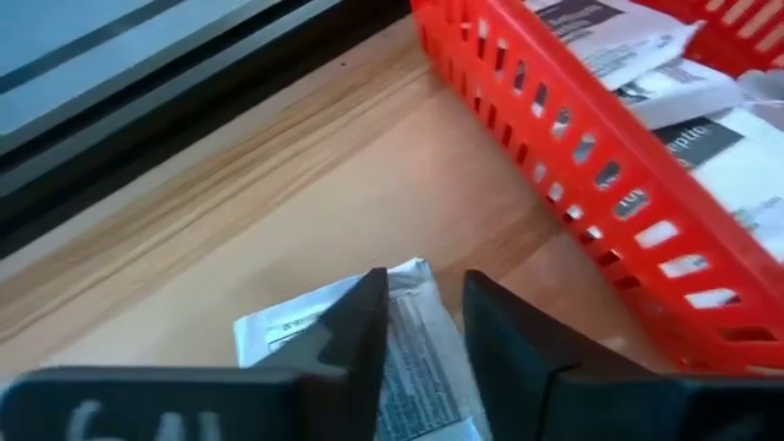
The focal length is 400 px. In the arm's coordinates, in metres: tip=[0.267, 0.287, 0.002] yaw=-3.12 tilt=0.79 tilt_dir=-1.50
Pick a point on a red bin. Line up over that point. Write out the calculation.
Red bin: pixel (576, 136)
Spot straight below the gripper: (431, 294)
Error right in the picture ≈ 0.027 m
Error up in the picture ≈ 0.018 m
Picture right, in the arm's axes = (cos(yaw), sin(yaw)) = (cos(-3.12), sin(-3.12)) = (-1.000, -0.022)
Picture up, in the arm's axes = (-sin(yaw), cos(yaw)) = (0.022, -1.000)
Move = error right × picture right + error up × picture up = 0.027 × (-1.000, -0.022) + 0.018 × (0.022, -1.000) = (-0.027, -0.019) m
Target = tip + move = (0.267, 0.287) + (-0.027, -0.019) = (0.240, 0.268) m
Length of the move = √((-0.027)² + (-0.019)²) = 0.033 m
Lined up before moving (within 0.02 m)? 0.033 ≥ 0.02, so no
